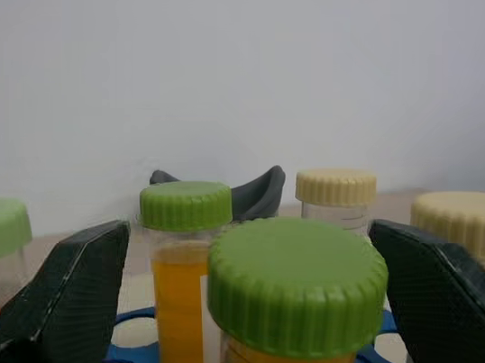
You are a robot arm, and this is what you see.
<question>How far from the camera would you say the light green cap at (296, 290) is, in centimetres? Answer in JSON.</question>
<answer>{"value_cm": 6.2}</answer>
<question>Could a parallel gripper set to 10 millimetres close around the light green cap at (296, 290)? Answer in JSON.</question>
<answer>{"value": false}</answer>
